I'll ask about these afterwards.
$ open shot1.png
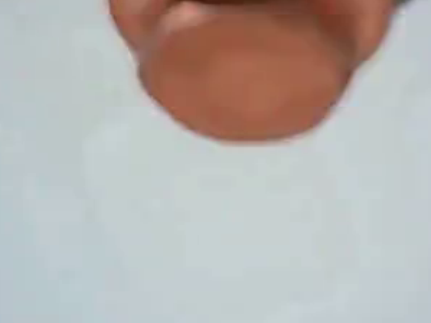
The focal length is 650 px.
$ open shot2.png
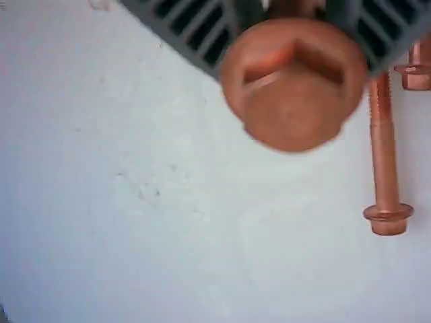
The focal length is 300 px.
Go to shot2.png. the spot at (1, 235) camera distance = 225mm
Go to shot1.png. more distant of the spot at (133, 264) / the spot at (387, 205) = the spot at (387, 205)
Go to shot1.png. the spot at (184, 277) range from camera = 265mm
